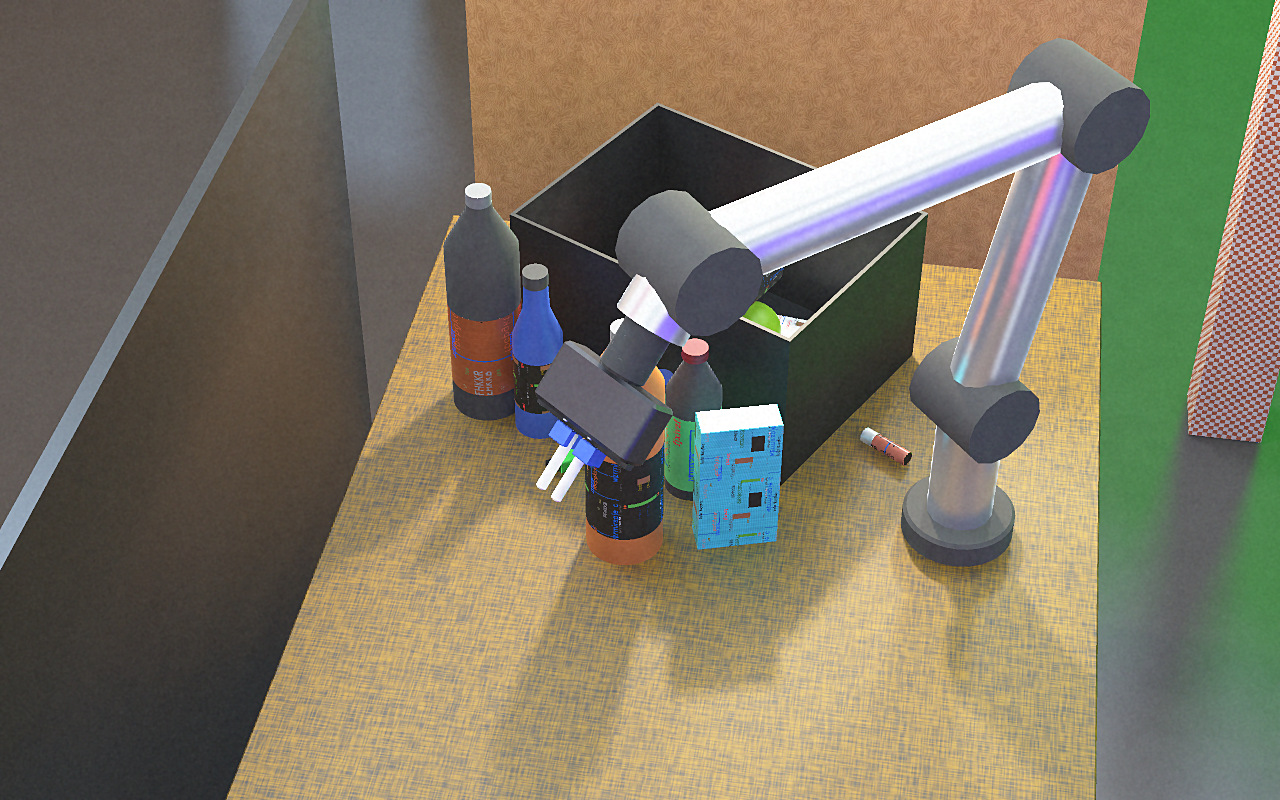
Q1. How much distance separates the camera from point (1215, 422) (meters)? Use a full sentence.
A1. The scene depth at point (1215, 422) is 3.84 metres.

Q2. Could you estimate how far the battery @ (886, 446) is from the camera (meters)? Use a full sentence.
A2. The camera sees the battery @ (886, 446) at a depth of 2.60 metres.

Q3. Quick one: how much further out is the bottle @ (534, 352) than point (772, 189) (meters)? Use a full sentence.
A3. In this image, the bottle @ (534, 352) is behind point (772, 189) by roughly 0.47 metres.

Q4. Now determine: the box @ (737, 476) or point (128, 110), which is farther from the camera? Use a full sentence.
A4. As for the box @ (737, 476) and point (128, 110), the farther away is point (128, 110).

